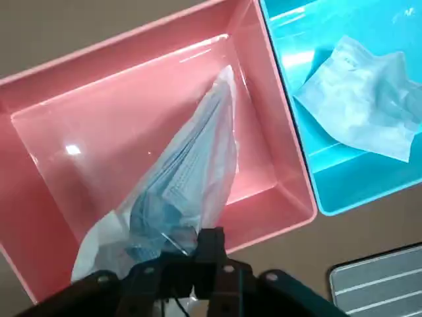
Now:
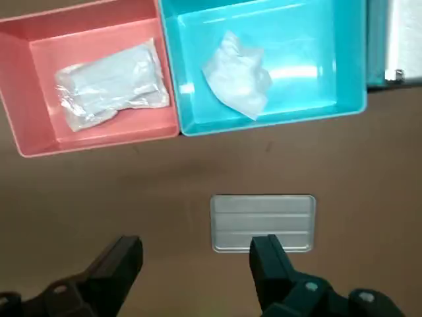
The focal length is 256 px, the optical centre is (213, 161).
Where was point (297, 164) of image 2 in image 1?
out of view
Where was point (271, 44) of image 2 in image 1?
[389, 44]
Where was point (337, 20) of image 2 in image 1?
out of view
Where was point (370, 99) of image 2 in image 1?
out of view
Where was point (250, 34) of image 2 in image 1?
[358, 36]
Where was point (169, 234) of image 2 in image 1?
out of view
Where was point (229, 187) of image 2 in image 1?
[351, 254]
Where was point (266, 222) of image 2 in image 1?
[405, 287]
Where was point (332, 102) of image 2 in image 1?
out of view
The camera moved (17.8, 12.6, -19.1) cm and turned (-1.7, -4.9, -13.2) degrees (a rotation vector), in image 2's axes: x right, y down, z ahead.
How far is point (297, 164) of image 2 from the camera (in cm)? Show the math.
Same point in image 1: out of view, so can't triangulate
Depth by eye ≈ 55.5 cm
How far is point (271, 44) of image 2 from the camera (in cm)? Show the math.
Same point in image 1: (389, 44)
Lens distortion: small
Without the rotation = (389, 44) rotated by (1.7, 4.9, 13.2) degrees = (451, 76)
Disparity in x = 451 - 271 = 180 px
Pixels from centre = 451 - 213 = 238 px
Depth = (focal length * move right - pixels from centre * move ahead) / disparity = (256 * 17.8 - 238 * (-19.1)) / 180 = (4556.8 - (-4545.8)) / 180 = 9102.6 / 180 = 50.6 cm
